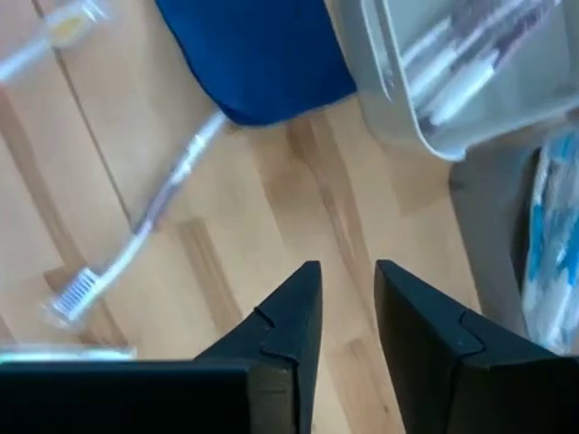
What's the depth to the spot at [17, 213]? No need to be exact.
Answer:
about 24 centimetres
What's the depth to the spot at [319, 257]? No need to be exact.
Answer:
about 28 centimetres
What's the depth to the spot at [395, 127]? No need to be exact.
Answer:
about 22 centimetres
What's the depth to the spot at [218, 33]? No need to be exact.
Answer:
about 24 centimetres
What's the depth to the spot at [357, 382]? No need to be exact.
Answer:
about 30 centimetres
